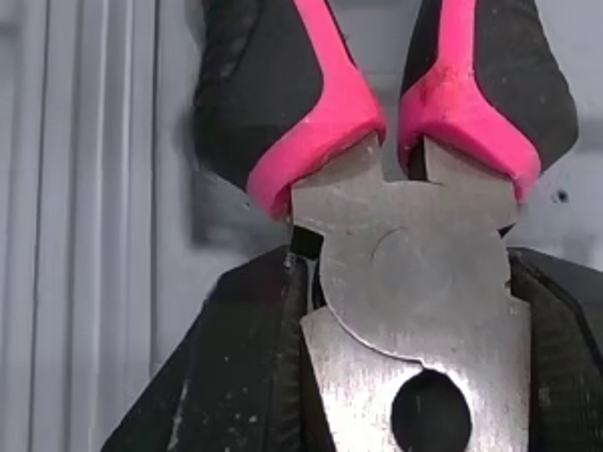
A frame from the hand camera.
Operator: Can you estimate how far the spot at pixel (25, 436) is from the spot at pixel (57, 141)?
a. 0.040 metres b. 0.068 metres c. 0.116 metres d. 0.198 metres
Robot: a. 0.040 metres
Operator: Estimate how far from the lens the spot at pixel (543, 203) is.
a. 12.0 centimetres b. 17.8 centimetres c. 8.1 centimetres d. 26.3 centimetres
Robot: a. 12.0 centimetres
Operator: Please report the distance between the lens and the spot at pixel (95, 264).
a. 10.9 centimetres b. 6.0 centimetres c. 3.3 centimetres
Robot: a. 10.9 centimetres
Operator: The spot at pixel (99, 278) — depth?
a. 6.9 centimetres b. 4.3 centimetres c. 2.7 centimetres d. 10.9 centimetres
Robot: d. 10.9 centimetres
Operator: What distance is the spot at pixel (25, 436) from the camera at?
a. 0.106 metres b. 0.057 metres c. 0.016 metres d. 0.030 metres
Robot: a. 0.106 metres
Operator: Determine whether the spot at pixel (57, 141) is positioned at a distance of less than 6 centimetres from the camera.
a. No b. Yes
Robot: a. No
